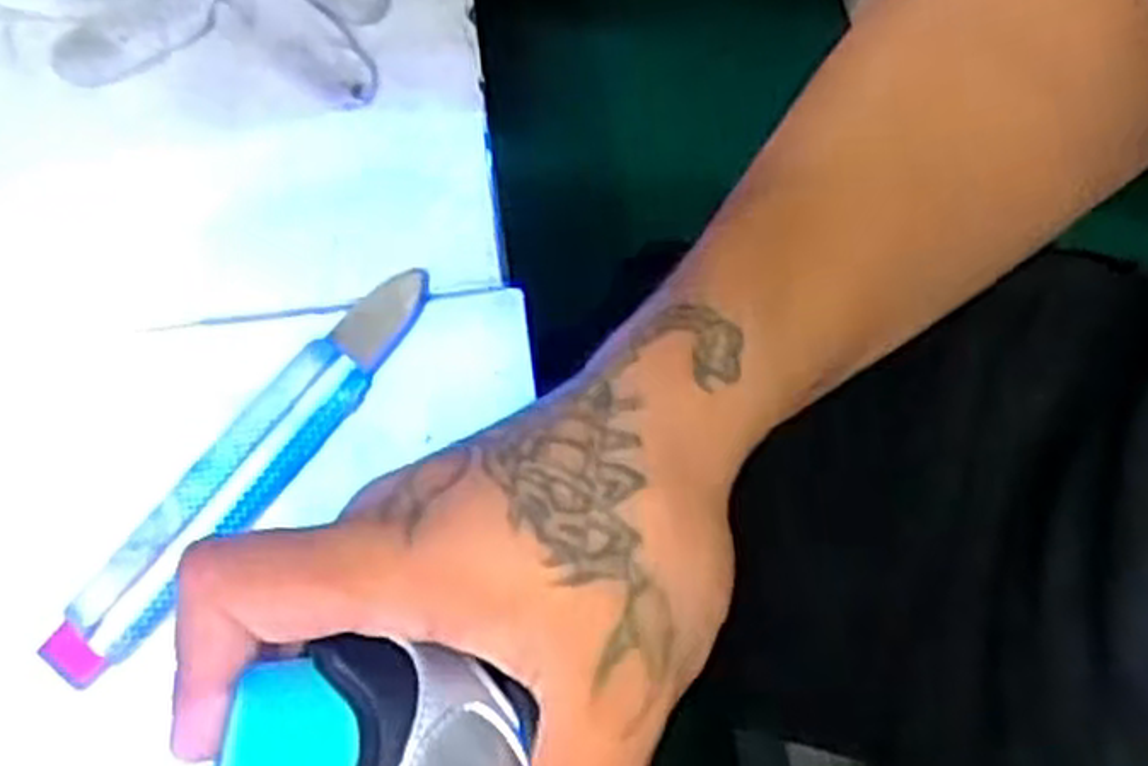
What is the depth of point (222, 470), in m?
0.388
